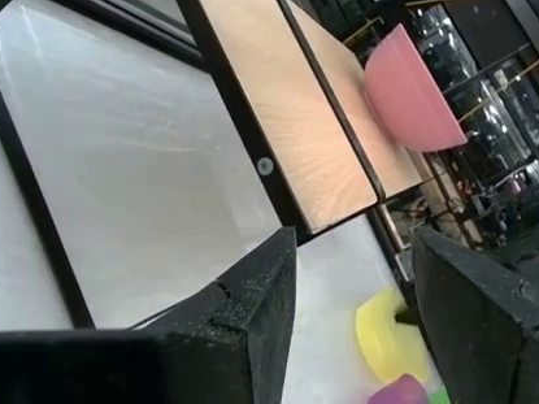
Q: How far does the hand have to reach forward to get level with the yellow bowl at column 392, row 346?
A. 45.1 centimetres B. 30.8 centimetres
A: B
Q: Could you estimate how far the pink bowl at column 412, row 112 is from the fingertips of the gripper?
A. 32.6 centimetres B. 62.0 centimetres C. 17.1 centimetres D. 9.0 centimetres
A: A
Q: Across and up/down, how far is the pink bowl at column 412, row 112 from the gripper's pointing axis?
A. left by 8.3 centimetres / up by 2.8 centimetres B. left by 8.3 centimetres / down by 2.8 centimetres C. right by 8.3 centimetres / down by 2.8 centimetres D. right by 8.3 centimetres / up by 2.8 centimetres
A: C
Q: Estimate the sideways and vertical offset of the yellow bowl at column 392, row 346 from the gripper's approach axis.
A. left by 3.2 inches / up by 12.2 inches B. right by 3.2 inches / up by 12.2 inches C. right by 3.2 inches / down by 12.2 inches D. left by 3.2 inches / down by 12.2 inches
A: C
